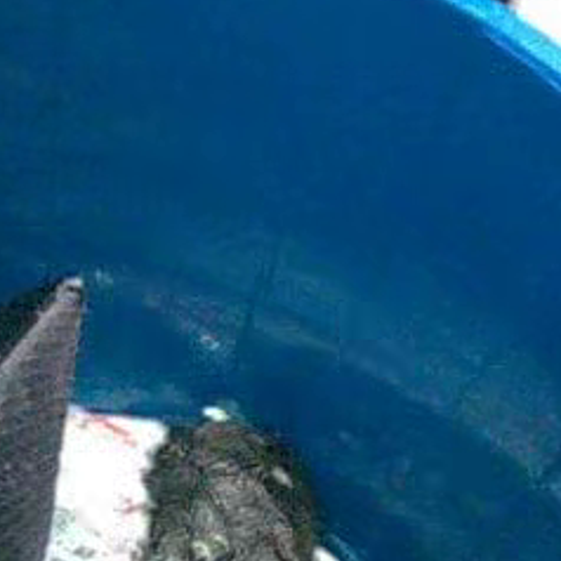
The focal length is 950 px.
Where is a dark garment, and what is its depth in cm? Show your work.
Pixel: (215, 540)
Edge pixels: (147, 514), (311, 556)
Apparent span = √((311 − 147)² + (556 − 514)²) = 169 px
True span ≈ 5.7 cm
Depth = focal length × true span ÷ apparent span = 950 × 5.7 ÷ 169 = 32.0 cm
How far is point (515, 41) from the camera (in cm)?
24.2
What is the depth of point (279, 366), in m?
0.337
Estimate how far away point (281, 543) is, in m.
0.316
